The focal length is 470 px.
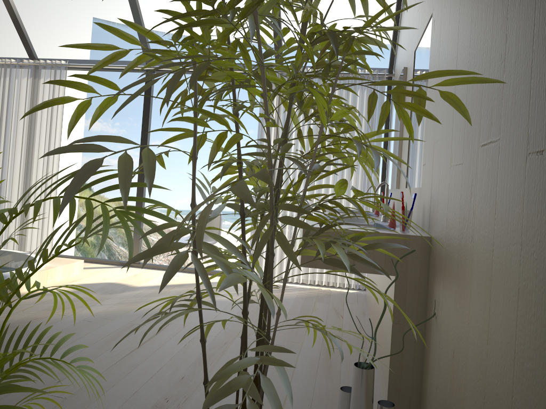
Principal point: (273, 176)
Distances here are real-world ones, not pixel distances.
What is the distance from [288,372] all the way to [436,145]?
1344 millimetres

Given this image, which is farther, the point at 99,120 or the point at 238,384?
the point at 99,120

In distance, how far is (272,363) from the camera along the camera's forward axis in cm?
77

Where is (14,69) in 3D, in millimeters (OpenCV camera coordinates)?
(-2793, -1153, 5093)

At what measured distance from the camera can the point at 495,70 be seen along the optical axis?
1.20m

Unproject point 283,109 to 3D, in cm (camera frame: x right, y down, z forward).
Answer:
(11, -65, 463)

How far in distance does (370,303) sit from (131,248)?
9.64ft

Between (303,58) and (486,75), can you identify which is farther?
(486,75)

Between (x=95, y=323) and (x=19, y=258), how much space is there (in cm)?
186

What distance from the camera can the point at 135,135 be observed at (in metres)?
14.5

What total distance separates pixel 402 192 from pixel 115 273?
3.29 metres

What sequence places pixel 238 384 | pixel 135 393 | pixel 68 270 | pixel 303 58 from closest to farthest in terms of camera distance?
pixel 238 384 < pixel 303 58 < pixel 135 393 < pixel 68 270

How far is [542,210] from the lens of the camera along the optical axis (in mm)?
856

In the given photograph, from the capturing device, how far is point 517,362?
3.03 feet

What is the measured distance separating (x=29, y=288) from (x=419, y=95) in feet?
3.45

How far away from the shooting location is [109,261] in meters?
4.93

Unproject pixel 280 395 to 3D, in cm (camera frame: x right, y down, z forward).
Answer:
(3, 99, 212)

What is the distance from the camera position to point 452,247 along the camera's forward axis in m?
1.55

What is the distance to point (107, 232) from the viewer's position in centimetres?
88

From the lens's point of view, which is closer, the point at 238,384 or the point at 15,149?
the point at 238,384

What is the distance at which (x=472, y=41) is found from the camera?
1.47 metres

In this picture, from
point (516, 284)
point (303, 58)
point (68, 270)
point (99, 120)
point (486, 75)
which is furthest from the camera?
point (99, 120)

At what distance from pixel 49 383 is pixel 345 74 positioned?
3481 millimetres
